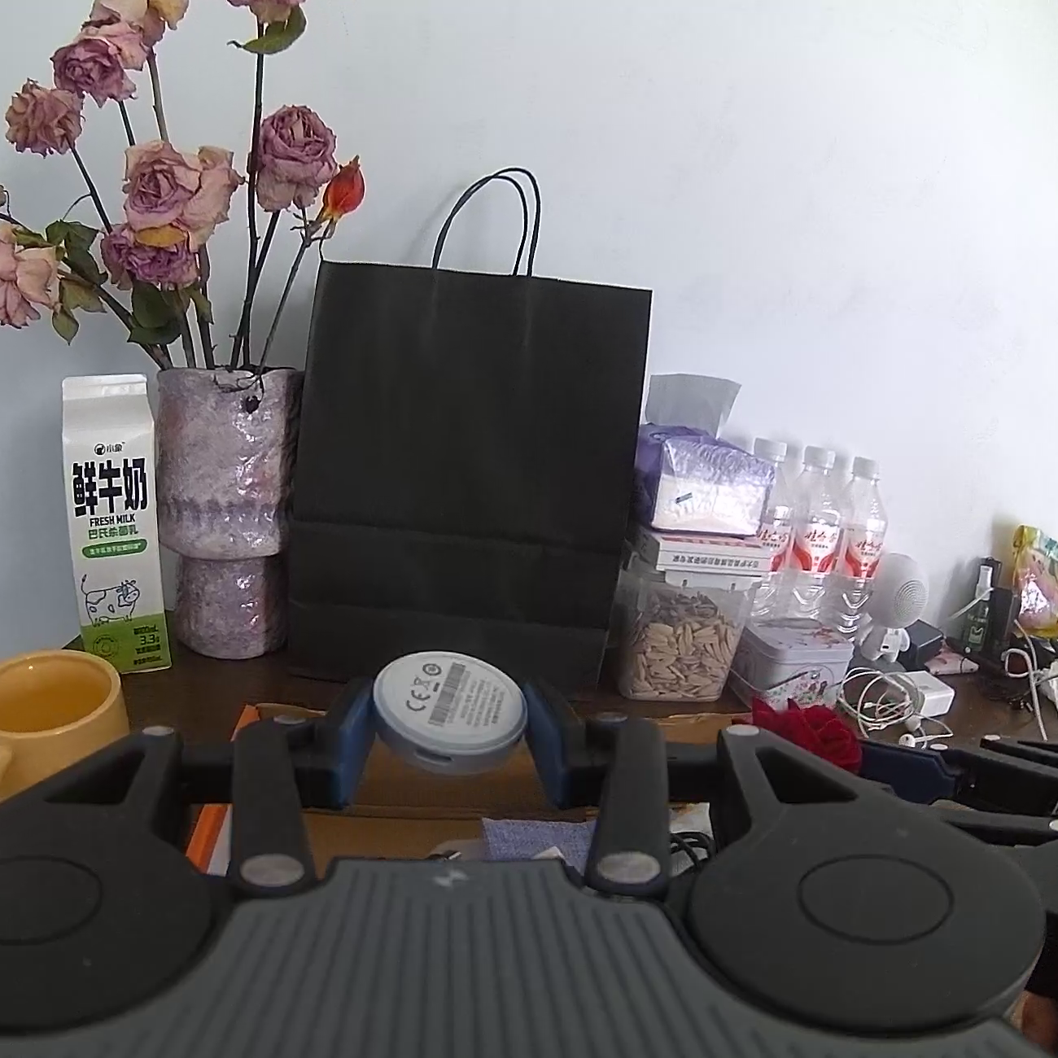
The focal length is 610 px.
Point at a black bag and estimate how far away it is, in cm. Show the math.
Pixel: (462, 487)
Edges: (302, 410), (634, 445)
Apparent size = √((634 − 302)² + (445 − 410)²) = 334 px
Physical size ≈ 24.7 cm
Depth = focal length × physical size ÷ apparent size = 610 × 24.7 ÷ 334 = 45.1 cm
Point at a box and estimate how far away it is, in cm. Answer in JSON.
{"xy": [110, 472], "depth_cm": 39.0}
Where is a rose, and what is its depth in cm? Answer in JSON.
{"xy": [295, 145], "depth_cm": 31.5}
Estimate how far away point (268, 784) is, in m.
0.077
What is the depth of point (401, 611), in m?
0.472
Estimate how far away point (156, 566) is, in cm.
43.0
